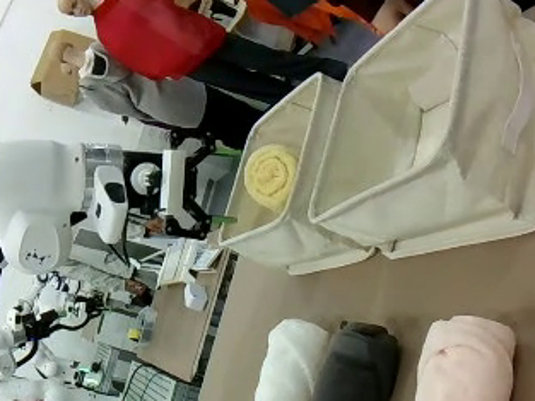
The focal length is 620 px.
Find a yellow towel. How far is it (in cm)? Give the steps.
Position in the image: (272, 164)
Opposite edges: (258, 202), (281, 145)
Size in pixels = √((281 - 258)² + (202 - 145)²) = 61 px
Actual size ≈ 8.1 cm
Depth = focal length × actual size / size in pixels = 620 × 8.1 / 61 = 82.3 cm
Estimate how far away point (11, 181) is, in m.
0.704
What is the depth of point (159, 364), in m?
2.452
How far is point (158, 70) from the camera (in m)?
3.125
